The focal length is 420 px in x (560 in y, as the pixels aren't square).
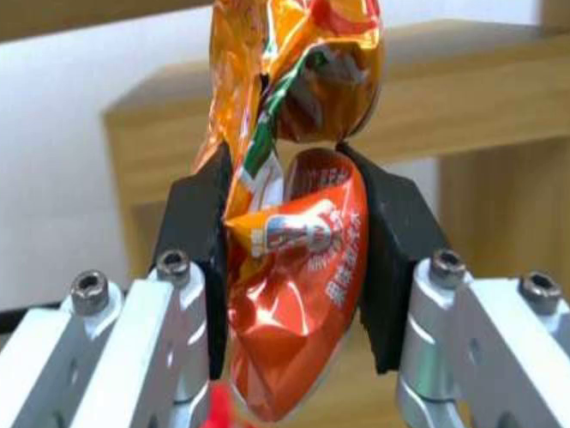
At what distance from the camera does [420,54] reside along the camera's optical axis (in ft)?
1.661

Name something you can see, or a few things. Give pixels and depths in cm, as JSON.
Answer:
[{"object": "wrapper", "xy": [296, 42], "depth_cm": 11.2}]

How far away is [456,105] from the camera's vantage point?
496mm

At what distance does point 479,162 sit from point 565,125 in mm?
215

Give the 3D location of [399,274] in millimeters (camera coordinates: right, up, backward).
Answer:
(27, -11, -102)

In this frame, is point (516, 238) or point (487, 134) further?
point (516, 238)

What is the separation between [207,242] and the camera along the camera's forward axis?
0.096 metres

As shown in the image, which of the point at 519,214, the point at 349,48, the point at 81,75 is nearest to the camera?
the point at 349,48

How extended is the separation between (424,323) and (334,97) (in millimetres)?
56

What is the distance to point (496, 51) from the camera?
486 mm

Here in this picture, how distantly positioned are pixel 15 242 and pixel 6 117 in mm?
254

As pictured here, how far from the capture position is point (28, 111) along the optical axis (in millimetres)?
928

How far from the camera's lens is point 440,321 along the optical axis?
9.4 centimetres

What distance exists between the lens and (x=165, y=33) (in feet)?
2.973

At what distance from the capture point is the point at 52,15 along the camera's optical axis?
0.617 meters

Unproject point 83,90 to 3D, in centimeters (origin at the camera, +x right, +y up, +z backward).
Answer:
(-47.6, 21.9, -92.6)

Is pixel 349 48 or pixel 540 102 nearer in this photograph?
pixel 349 48
